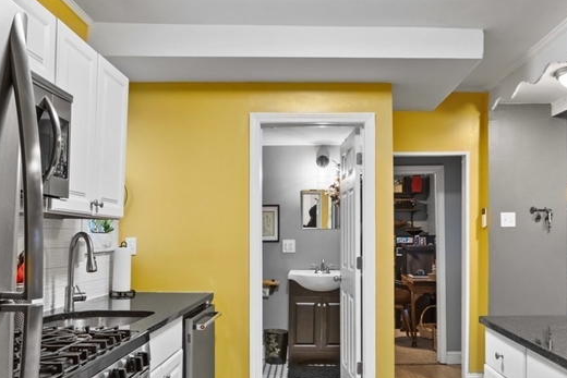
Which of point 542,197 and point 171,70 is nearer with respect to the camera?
point 171,70

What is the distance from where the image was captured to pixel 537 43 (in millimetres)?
3458

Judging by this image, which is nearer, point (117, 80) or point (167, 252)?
point (117, 80)

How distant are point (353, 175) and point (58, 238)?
1903mm

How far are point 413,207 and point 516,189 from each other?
216 cm

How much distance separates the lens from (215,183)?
361 centimetres

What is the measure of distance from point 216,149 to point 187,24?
2.61 ft

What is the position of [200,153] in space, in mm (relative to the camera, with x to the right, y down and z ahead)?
(-539, -223, 3637)

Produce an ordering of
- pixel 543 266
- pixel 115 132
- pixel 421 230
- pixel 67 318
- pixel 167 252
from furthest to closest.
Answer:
pixel 421 230 > pixel 543 266 > pixel 167 252 > pixel 115 132 > pixel 67 318

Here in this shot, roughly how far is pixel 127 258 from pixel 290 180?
2.68 m

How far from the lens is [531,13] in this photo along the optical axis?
3.01 meters

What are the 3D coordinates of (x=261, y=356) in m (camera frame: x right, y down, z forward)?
(-0.14, 1.13, 3.50)

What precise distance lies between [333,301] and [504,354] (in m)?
3.02

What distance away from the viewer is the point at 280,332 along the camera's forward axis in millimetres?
5356

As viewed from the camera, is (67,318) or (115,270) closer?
(67,318)

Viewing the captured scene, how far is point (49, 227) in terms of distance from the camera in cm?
271

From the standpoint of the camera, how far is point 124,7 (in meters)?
3.06

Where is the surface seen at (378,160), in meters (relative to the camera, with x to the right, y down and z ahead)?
(0.65, -0.18, 3.57)

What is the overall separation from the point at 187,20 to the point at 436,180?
2.85 m

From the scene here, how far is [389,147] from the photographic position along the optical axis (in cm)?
358

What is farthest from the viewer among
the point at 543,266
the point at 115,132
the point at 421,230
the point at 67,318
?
the point at 421,230

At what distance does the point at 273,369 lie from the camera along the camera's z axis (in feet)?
16.5

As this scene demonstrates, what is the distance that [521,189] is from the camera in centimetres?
436
